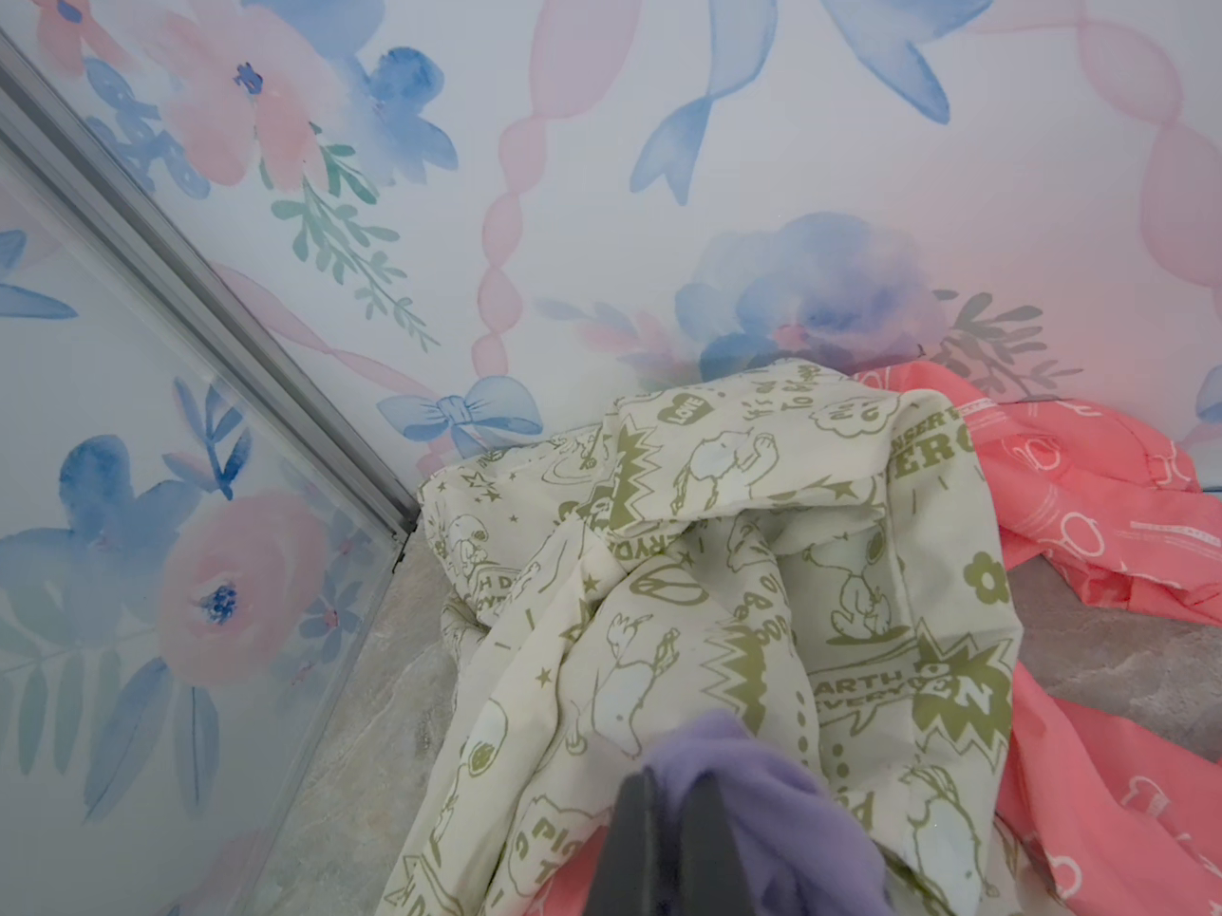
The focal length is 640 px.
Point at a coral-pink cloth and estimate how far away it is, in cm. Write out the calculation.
Position in the image: (1106, 504)
Opposite edges: (1033, 556), (1073, 400)
Span in the image = sqrt((1073 - 1033)**2 + (556 - 400)**2) = 161 px
Actual span ~ 9.3 cm
Depth = focal length * actual span / span in the image = 640 * 9.3 / 161 = 37.0 cm
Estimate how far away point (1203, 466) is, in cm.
41.1
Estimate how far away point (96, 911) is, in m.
0.382
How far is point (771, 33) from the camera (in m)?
0.280
